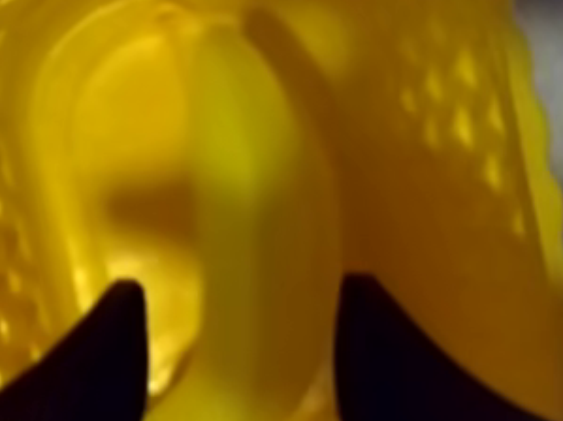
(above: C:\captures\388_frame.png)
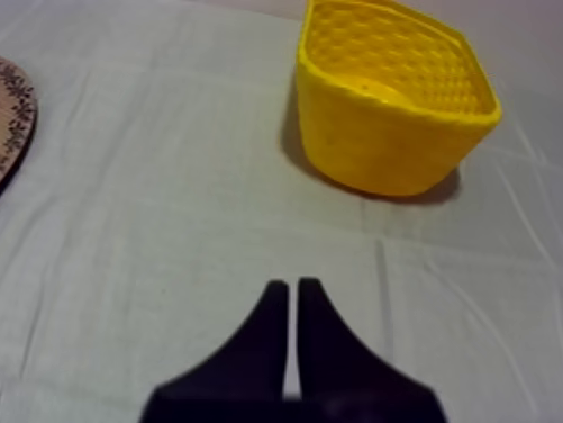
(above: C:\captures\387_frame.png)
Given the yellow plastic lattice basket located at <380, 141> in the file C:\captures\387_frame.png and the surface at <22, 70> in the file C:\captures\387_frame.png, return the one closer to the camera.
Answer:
the yellow plastic lattice basket located at <380, 141> in the file C:\captures\387_frame.png
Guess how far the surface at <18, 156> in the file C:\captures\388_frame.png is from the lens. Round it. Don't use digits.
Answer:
twenty-four centimetres
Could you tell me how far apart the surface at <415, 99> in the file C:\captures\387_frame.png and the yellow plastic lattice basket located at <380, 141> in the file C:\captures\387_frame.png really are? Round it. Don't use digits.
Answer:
nineteen centimetres
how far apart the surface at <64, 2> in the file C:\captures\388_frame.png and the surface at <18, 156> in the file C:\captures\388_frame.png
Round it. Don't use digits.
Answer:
five centimetres
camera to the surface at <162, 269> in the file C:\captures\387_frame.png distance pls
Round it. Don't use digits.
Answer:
twenty-nine centimetres
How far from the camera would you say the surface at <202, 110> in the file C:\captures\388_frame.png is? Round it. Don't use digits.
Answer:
twenty-five centimetres
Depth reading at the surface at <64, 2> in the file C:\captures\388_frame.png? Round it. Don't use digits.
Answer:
twenty-two centimetres
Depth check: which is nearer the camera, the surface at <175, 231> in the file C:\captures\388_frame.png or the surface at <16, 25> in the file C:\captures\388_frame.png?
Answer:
the surface at <16, 25> in the file C:\captures\388_frame.png
